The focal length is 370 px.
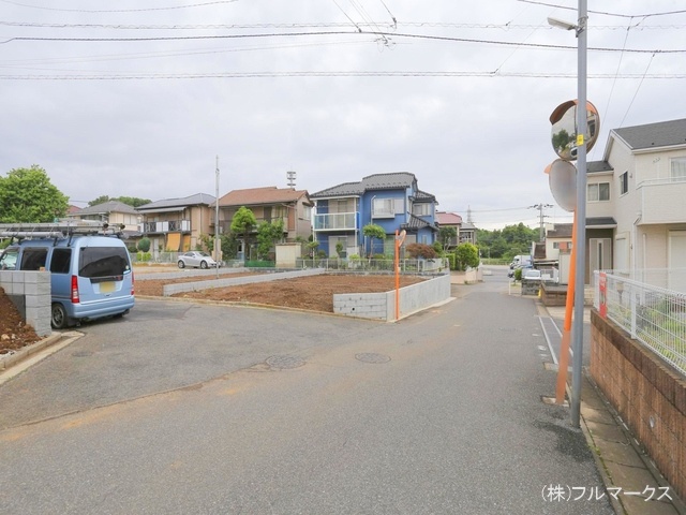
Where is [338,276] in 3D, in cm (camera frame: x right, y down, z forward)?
(-31, 122, 2425)

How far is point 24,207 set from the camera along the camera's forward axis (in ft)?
81.8

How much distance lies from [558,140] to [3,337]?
8.33m

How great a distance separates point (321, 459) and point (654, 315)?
11.1 ft

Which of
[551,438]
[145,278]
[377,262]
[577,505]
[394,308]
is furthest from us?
[377,262]

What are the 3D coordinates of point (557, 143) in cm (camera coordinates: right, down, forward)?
(272, -144, 470)

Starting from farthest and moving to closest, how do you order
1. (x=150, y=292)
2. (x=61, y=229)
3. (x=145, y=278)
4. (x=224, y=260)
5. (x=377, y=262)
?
(x=224, y=260) > (x=377, y=262) > (x=145, y=278) > (x=150, y=292) > (x=61, y=229)

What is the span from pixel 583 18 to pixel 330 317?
817 centimetres

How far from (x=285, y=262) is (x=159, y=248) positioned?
1615 cm

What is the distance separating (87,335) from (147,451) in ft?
15.9

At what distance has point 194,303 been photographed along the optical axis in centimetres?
1165

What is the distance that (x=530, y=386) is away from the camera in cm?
513

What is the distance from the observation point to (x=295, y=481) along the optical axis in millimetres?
2750

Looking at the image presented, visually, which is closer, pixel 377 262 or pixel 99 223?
pixel 99 223

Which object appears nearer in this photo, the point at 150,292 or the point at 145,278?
the point at 150,292

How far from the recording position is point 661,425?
3008 millimetres

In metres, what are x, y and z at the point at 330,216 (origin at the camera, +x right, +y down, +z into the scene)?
(-0.99, -3.31, 29.83)

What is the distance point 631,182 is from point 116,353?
1808 cm

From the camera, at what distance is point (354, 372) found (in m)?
5.52

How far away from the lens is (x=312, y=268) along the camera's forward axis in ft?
85.7

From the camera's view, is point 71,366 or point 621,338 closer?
point 621,338

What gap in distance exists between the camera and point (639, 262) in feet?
46.5

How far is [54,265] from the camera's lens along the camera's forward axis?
287 inches
